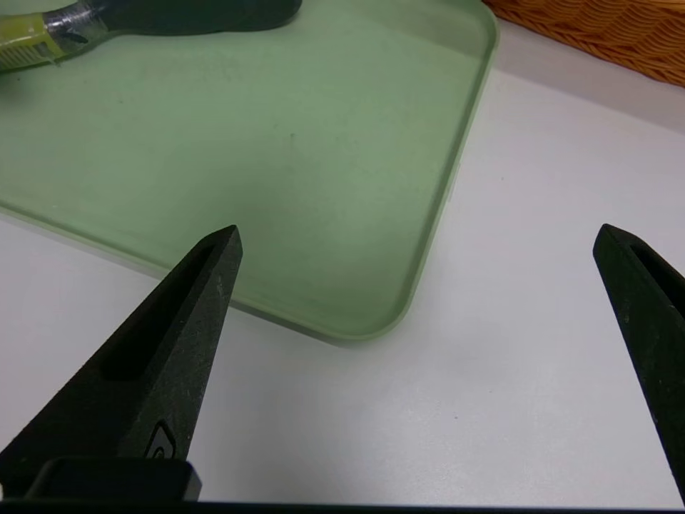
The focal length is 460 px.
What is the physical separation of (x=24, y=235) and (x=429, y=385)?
0.258 m

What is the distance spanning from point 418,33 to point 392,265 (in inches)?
7.11

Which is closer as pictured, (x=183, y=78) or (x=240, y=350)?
(x=240, y=350)

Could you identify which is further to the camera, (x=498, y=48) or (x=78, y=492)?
(x=498, y=48)

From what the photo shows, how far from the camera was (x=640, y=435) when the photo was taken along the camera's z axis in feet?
0.845

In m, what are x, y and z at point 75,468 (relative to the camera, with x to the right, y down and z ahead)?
(-0.032, 0.026, 0.058)

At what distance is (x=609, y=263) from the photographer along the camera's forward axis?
0.345 ft

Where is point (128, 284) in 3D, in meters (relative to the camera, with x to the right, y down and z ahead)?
(-0.126, 0.016, 0.283)

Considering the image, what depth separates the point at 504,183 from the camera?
305mm

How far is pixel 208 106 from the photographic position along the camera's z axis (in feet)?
1.038

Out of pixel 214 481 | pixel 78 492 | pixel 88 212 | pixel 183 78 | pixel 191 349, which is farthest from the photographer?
pixel 183 78

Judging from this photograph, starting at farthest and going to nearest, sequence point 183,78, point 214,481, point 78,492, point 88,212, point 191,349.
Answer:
1. point 183,78
2. point 88,212
3. point 214,481
4. point 191,349
5. point 78,492

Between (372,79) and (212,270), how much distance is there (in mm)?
261

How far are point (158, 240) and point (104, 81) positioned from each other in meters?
0.122

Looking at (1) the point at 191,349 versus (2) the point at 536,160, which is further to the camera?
(2) the point at 536,160

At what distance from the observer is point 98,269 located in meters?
0.285

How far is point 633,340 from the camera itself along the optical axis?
0.303 ft

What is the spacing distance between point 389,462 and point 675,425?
0.655 feet

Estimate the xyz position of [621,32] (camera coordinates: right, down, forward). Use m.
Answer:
(0.194, -0.156, 0.307)

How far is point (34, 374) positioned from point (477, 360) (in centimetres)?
25.1

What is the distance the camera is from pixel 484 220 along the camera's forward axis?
297 millimetres

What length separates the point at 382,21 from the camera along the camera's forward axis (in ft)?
1.119

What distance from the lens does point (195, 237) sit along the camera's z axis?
28.9 centimetres
